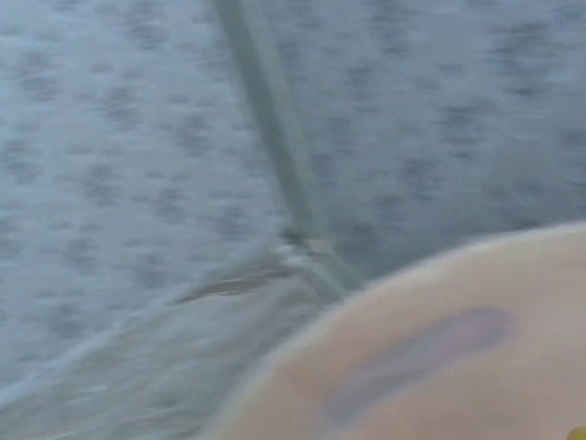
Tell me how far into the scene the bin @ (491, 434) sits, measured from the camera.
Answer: 0.228 meters
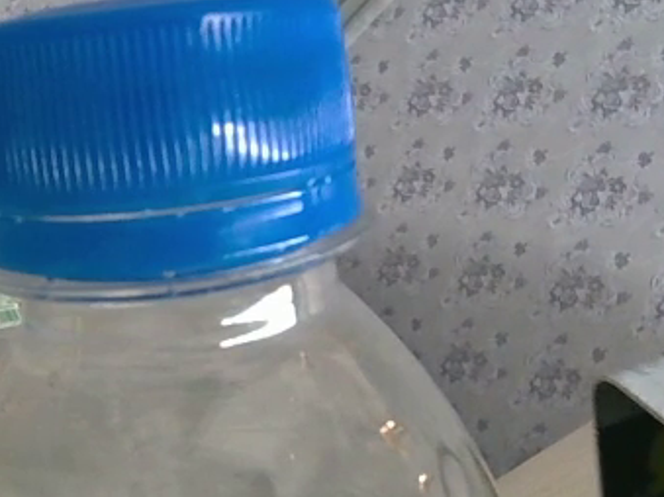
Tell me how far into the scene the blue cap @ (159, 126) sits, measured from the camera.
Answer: 0.056 meters
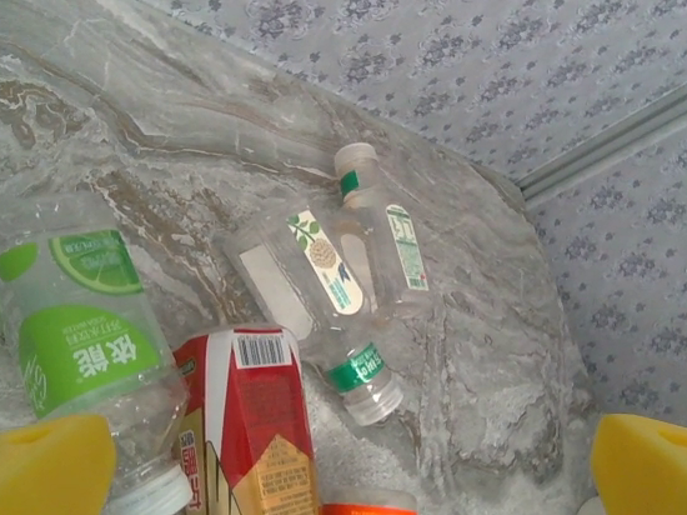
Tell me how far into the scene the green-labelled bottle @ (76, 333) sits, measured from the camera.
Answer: 0.212 meters
